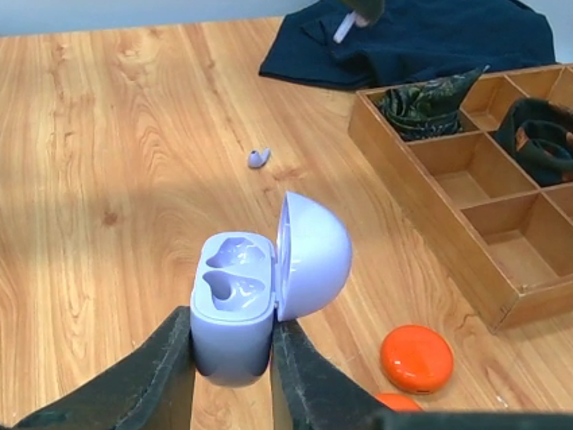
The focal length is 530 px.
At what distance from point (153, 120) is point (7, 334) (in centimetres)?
27.2

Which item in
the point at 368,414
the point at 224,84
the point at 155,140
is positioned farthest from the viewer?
the point at 224,84

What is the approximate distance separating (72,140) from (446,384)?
401mm

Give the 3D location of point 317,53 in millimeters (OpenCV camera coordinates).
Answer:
(37, -196, 658)

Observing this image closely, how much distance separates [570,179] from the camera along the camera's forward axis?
458mm

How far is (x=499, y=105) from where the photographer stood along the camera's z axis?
1.939ft

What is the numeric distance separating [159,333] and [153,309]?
27.1 centimetres

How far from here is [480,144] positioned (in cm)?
50.3

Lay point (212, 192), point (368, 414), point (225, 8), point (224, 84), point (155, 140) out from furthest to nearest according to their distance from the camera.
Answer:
point (225, 8) > point (224, 84) > point (155, 140) > point (212, 192) > point (368, 414)

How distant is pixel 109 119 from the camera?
0.538m

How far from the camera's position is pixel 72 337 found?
353mm

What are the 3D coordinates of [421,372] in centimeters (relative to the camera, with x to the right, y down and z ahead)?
(8.9, 10.4, 34.4)

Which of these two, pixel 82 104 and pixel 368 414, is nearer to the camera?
pixel 368 414

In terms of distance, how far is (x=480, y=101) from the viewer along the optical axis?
1.947ft

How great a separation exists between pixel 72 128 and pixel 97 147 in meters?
0.043

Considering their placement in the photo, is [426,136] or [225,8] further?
[225,8]

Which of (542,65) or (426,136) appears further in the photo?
(542,65)

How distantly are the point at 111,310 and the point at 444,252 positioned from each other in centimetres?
26.8

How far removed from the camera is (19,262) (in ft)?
1.295

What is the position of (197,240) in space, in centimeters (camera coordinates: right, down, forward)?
(-7.4, 2.1, 43.1)

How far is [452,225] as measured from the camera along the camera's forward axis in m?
0.418

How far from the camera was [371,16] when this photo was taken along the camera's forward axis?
35.2cm

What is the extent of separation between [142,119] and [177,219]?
151 mm
